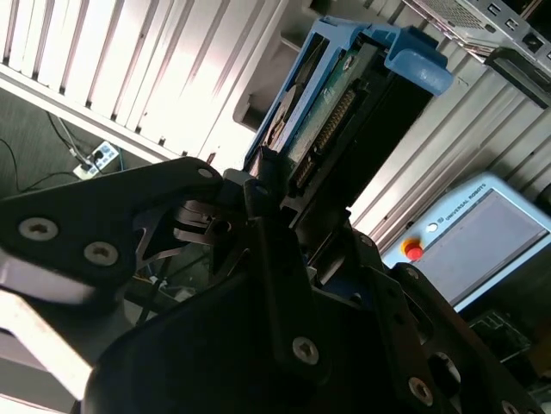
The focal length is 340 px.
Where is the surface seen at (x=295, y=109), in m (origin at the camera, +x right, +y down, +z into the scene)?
(0.011, -0.047, 0.168)

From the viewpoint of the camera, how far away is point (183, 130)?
21.22 inches

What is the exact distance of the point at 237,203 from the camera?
11.6cm

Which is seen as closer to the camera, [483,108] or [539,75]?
[539,75]

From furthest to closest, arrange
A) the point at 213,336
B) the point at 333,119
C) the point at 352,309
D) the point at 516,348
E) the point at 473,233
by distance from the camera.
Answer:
the point at 516,348 > the point at 473,233 > the point at 333,119 > the point at 352,309 > the point at 213,336

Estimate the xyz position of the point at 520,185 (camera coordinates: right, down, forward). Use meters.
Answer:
(0.419, -0.033, 0.573)

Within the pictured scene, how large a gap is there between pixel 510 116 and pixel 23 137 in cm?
170.5

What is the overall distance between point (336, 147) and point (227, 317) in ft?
0.22

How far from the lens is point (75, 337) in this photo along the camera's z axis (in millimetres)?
62

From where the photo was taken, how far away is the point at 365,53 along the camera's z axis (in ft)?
0.36

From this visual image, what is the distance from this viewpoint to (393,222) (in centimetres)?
61.8

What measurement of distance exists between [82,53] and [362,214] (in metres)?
0.51

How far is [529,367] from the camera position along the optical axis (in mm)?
1959

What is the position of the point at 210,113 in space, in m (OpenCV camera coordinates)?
(-0.097, -0.141, 0.524)

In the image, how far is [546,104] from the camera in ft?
1.21

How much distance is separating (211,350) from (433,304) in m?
0.08

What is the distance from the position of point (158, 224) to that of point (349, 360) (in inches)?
2.45

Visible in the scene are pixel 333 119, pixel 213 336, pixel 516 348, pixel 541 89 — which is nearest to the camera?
pixel 213 336

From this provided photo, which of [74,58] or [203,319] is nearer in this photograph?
[203,319]

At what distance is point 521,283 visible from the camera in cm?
173.3

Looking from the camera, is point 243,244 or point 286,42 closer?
point 243,244

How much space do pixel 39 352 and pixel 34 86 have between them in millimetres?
576

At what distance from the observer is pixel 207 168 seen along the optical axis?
0.11 m
